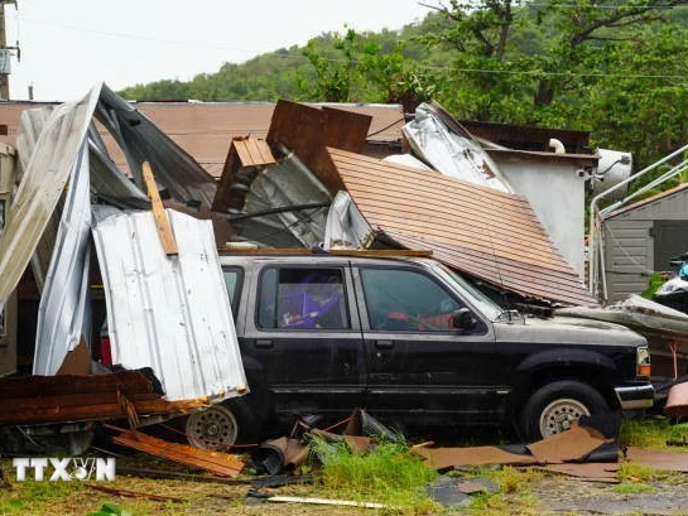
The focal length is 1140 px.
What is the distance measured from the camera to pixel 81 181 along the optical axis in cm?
1014

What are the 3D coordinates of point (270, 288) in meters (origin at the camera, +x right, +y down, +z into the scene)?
(-0.62, 0.25, 9.56)

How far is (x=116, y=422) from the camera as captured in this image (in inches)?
341

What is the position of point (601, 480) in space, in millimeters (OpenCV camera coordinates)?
(1855, 1601, 8193)

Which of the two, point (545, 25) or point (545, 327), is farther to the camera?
point (545, 25)

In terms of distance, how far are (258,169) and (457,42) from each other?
26.5 meters

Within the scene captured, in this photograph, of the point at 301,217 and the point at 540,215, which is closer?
the point at 301,217

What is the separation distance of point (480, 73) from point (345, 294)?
1078 inches

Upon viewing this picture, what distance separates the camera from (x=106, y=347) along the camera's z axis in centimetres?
899

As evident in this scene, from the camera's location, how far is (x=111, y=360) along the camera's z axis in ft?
28.8

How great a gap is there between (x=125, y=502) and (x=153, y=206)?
3092mm

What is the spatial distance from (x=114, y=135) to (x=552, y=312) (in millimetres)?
4893

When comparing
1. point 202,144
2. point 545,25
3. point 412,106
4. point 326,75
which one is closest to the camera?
point 202,144

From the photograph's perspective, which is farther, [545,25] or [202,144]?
[545,25]

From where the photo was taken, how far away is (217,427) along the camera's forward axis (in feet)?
30.1

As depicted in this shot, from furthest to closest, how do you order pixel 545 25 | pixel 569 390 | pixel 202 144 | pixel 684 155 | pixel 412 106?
pixel 545 25, pixel 684 155, pixel 412 106, pixel 202 144, pixel 569 390

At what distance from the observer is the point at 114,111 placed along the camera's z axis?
1184cm

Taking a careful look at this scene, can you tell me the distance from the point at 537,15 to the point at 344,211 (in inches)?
1071

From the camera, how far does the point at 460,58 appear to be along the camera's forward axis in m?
36.4

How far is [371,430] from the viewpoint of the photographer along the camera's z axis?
8821mm

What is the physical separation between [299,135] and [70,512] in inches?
233

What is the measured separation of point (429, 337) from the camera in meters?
9.42

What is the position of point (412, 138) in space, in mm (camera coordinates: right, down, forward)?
(887, -1561, 14792)
